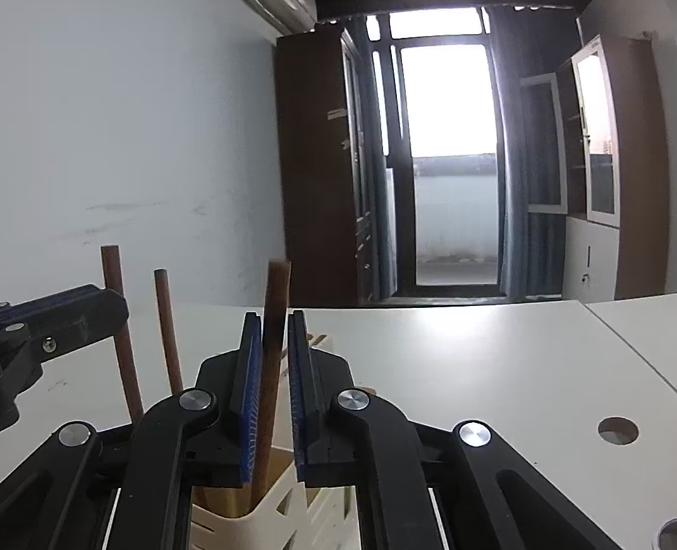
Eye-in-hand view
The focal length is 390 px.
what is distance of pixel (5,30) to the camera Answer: roughly 50.4 cm
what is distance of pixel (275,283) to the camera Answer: roughly 13.1 cm
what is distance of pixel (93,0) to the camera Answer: roughly 74.9 cm
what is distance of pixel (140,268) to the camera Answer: roughly 109.6 cm
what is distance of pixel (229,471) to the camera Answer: roughly 6.8 cm
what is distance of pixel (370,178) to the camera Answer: roughly 277.7 cm
